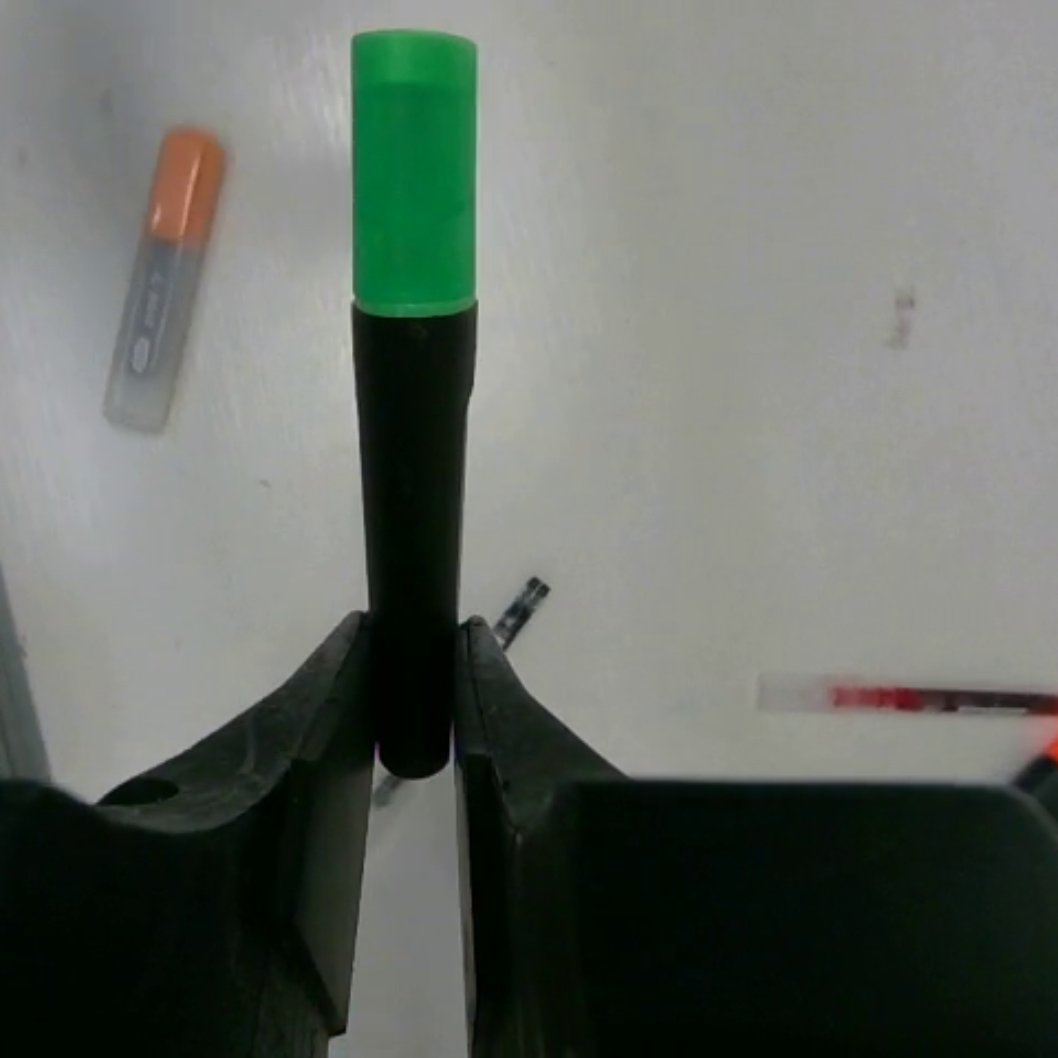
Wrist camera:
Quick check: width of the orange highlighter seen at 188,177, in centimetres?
2.3
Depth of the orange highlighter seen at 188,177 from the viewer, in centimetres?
33.1
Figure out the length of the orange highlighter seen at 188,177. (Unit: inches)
4.6
